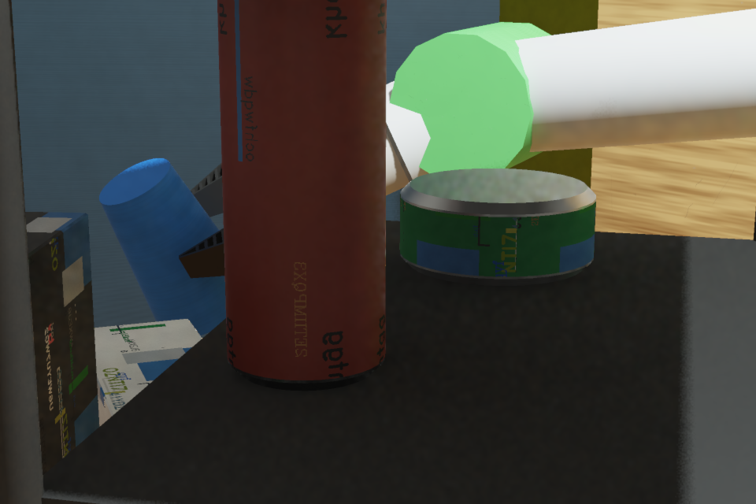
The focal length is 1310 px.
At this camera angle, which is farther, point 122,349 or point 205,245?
point 205,245

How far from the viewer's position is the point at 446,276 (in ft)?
1.790

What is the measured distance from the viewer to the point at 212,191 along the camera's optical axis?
955 millimetres

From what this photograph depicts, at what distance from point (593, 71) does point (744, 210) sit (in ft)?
1.053

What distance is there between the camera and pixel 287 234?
1.326 ft

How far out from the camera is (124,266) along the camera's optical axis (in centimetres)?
282.7

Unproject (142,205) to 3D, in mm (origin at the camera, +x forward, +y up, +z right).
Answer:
(879, 31, -158)

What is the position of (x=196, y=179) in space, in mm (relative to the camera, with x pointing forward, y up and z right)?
(2778, 154, -385)

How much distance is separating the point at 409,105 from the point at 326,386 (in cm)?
48.2

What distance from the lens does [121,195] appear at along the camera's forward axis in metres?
0.888

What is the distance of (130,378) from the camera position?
657 mm

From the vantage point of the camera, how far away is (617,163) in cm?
115.8

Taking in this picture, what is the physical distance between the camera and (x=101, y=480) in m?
0.353

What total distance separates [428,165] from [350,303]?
1.563ft

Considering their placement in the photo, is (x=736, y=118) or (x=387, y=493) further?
(x=736, y=118)

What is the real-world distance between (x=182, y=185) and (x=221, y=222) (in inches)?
75.18

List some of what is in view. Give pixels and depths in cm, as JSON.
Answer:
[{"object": "cup", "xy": [158, 239], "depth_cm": 89.0}]

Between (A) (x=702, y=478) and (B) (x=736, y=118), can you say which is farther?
(B) (x=736, y=118)
